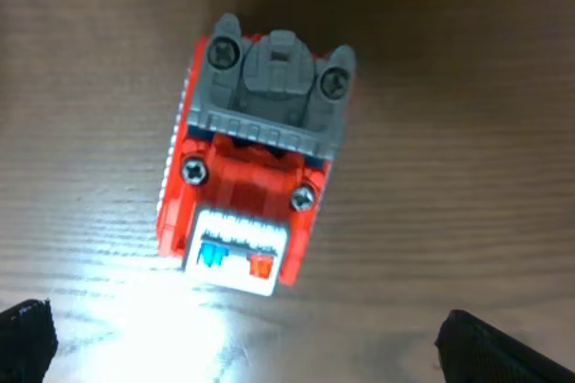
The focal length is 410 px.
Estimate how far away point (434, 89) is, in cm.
19.8
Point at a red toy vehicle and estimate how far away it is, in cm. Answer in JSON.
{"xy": [255, 140], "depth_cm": 14.2}
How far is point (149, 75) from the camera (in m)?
0.20
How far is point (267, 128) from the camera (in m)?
0.14
